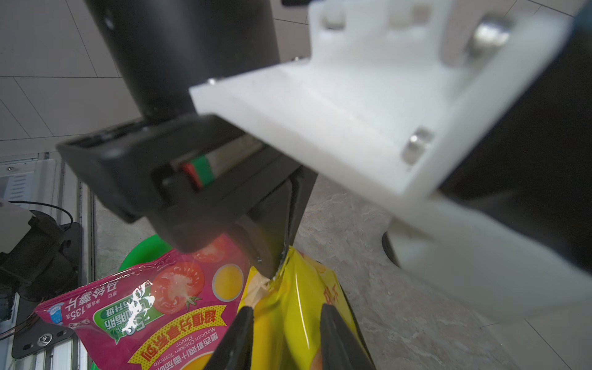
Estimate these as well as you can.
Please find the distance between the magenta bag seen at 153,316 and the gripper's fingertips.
~19.3cm.
